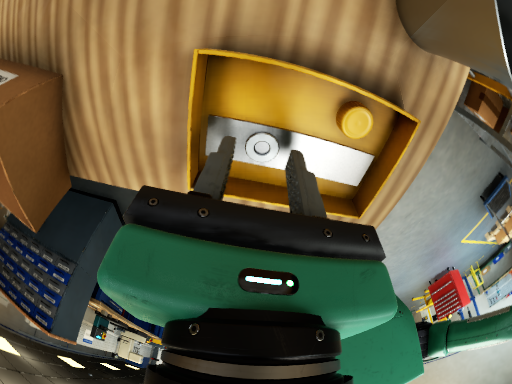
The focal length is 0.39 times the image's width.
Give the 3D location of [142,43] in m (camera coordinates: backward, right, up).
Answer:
(-0.113, -0.094, 0.122)

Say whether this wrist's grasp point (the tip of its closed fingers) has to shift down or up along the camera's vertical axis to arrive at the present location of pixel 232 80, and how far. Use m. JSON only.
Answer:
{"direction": "up", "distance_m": 0.054}

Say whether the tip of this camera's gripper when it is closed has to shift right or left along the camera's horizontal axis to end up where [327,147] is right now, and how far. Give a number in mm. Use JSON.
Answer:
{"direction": "right", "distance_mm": 60}

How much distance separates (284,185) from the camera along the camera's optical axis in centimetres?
20.3

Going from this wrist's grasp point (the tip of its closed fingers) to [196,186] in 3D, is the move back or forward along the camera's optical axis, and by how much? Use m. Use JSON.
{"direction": "back", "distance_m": 0.061}

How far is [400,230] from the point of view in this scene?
5.501ft

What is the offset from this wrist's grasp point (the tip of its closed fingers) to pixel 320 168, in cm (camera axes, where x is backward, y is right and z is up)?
(-2.2, 5.7, -0.9)

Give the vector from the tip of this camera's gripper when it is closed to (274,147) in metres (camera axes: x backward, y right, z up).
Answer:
(-0.006, 0.011, 0.006)

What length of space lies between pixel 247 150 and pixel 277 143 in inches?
1.05

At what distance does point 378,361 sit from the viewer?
261 mm

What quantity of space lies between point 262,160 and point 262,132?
27 millimetres

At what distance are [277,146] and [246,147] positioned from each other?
2.7 centimetres

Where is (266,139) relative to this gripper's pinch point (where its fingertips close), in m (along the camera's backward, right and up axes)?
(-0.001, 0.004, 0.012)

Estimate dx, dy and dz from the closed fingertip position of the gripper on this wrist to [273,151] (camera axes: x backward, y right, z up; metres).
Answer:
(-0.008, 0.011, 0.003)

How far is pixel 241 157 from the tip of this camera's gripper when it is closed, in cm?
2.6

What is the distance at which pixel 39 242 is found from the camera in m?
0.916

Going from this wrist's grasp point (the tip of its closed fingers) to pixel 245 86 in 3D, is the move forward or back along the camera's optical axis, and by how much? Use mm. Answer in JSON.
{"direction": "back", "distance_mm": 22}

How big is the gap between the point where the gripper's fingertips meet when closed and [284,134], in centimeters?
2.6

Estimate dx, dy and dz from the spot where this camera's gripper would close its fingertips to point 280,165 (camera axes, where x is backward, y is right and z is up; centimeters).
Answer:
(-2.2, 1.8, -0.7)

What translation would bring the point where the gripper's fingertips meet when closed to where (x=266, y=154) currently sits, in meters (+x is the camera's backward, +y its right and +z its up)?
(-0.011, 0.005, 0.001)
